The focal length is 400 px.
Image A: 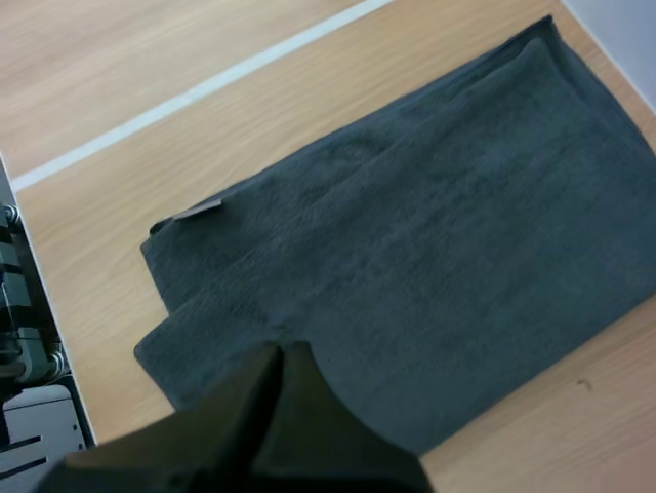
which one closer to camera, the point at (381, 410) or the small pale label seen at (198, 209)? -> the point at (381, 410)
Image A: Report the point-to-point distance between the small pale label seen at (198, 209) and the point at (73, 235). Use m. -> 0.110 meters
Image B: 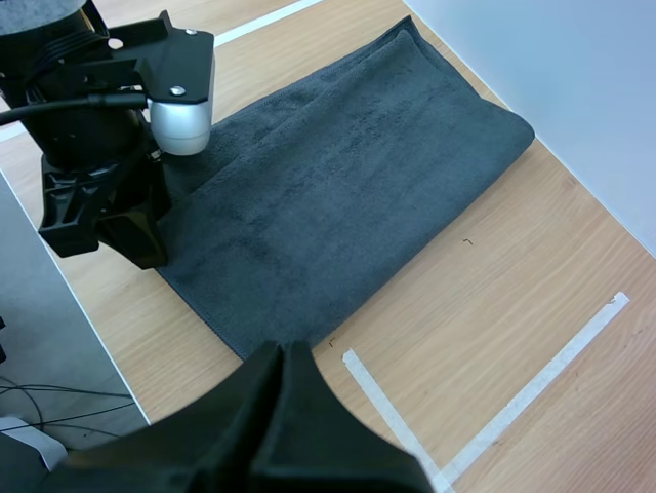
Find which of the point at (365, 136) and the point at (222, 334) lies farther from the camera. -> the point at (365, 136)
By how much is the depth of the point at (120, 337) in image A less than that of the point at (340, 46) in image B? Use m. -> 0.129 meters
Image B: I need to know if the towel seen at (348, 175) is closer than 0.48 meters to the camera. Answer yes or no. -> yes
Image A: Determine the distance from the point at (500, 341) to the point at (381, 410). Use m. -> 0.096 meters
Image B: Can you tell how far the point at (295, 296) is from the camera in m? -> 0.327 meters
